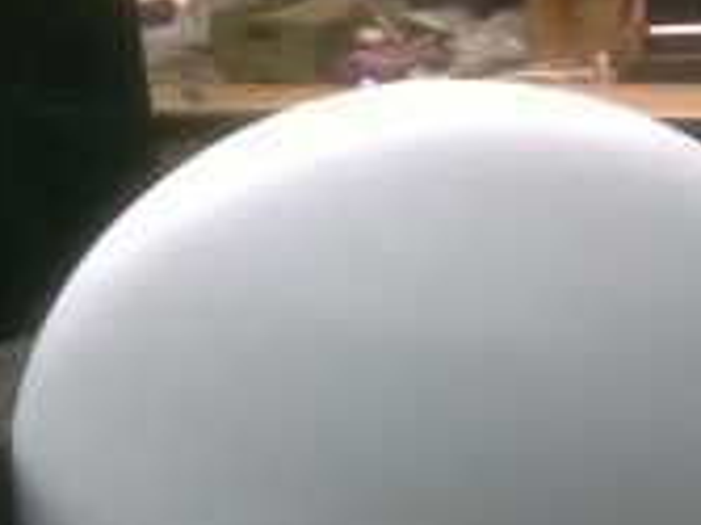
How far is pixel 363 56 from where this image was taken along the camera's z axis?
5.829 feet

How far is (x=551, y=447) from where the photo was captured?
68mm

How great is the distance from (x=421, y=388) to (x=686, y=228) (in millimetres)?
24

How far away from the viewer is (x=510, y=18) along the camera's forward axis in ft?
6.04

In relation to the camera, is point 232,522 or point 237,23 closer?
point 232,522

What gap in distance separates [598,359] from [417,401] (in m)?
0.01

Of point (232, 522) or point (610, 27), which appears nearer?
point (232, 522)

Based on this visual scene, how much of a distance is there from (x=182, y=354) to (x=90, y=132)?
136.1 centimetres

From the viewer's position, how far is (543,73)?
63.37 inches

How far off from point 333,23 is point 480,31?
289mm

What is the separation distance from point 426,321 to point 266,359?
0.041 ft

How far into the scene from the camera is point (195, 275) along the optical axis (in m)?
0.07

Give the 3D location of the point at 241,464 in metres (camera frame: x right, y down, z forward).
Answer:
(-0.008, 0.016, 0.069)

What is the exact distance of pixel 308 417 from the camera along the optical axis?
2.70 inches

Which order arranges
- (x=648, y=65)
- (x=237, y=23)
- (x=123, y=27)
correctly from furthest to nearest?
(x=237, y=23) → (x=648, y=65) → (x=123, y=27)

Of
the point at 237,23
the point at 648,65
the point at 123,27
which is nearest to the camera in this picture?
the point at 123,27

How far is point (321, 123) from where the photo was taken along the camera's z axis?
0.07 metres

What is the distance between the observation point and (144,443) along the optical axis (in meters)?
0.07

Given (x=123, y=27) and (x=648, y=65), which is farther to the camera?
(x=648, y=65)

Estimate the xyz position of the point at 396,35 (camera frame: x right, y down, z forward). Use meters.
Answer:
(0.090, -0.446, 1.841)

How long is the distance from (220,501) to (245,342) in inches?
0.50

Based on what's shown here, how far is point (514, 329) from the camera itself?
0.224ft

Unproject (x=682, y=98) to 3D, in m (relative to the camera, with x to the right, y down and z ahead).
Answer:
(0.491, -0.241, 1.378)
